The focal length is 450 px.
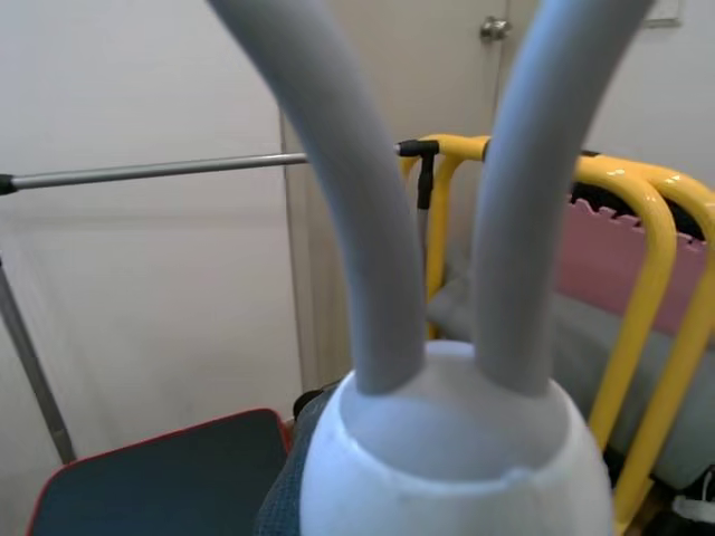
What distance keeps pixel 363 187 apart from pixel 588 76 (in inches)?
1.09

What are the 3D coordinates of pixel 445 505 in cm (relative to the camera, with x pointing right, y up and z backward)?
(1.0, -2.9, -5.3)

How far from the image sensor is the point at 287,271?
1.049 metres

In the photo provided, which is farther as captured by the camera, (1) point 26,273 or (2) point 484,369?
(1) point 26,273

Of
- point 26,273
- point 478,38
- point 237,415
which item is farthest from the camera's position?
point 478,38

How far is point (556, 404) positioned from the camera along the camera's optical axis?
0.063 metres

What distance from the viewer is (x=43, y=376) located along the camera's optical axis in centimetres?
79.7

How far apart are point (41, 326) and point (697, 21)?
137.4 cm

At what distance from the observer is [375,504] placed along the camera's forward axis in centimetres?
5.6

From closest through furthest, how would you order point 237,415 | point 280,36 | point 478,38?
point 280,36, point 237,415, point 478,38

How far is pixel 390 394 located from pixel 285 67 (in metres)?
0.044

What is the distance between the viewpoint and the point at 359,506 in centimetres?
5.7

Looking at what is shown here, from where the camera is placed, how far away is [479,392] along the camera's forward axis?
0.062 meters

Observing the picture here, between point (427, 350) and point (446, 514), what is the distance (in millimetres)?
23

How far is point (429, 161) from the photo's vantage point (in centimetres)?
75.8

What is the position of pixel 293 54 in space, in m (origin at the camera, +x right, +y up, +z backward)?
(-0.008, 0.023, -0.050)

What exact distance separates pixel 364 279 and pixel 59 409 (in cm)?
107.6

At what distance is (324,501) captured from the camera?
0.199 ft

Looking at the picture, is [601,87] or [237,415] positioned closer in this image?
[601,87]

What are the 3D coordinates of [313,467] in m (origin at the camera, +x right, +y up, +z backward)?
(-0.007, -0.030, -0.065)

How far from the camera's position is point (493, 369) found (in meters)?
0.063

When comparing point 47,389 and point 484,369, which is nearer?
point 484,369
